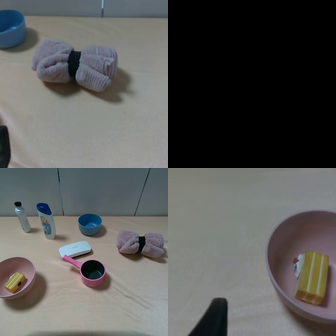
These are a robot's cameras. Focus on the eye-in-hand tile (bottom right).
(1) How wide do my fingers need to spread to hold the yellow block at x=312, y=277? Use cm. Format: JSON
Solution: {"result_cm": 4.1}
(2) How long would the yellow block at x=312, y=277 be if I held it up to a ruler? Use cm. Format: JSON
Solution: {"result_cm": 7.1}
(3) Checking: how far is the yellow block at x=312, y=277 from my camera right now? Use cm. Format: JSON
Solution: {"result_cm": 37.4}
